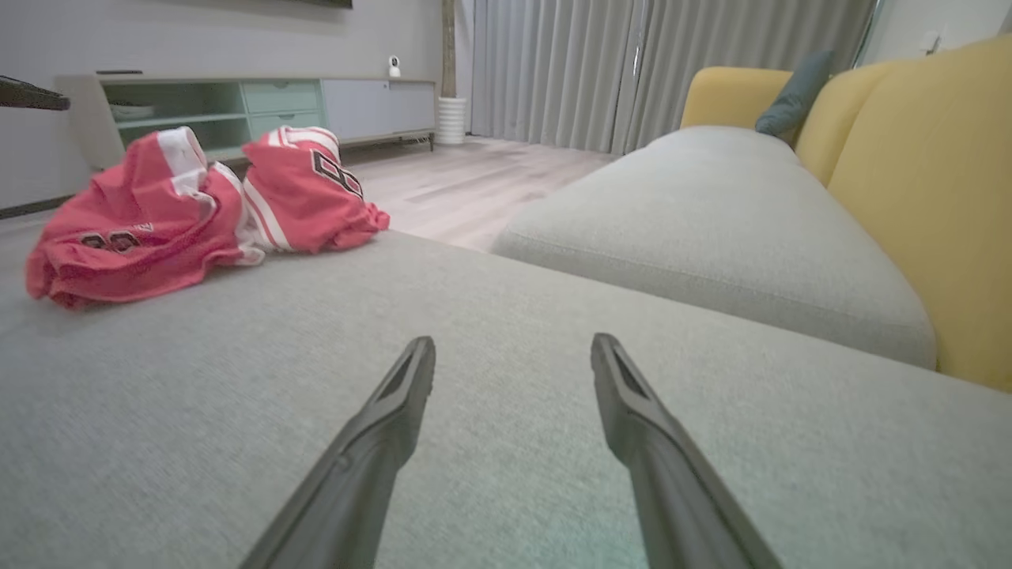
Edge to edge, how wide is the garment located at (314, 216)? Tell me briefly.
Around 9.6 centimeters across.
Based on this photo, what's the distance between the teal cushion located at (781, 119) and the garment located at (314, 216)? Tell me briefly.
I get 222.8 centimeters.
